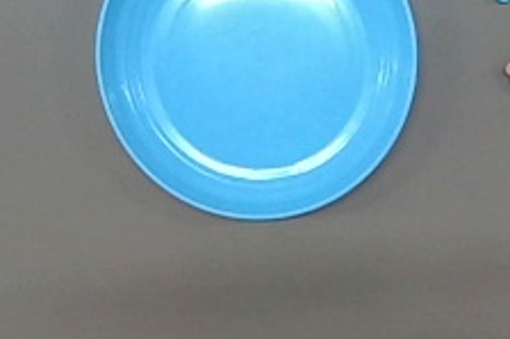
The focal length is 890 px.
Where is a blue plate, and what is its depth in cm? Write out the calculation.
Location: (256, 37)
Opposite edges: (96, 56), (415, 56)
Span in pixels = 415 − 96 = 319 px
Physical span ≈ 19.6 cm
Distance = focal length × physical span / span in pixels = 890 × 19.6 / 319 = 54.7 cm
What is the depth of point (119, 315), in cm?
60.6
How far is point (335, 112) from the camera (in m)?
0.566
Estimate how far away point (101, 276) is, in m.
0.600
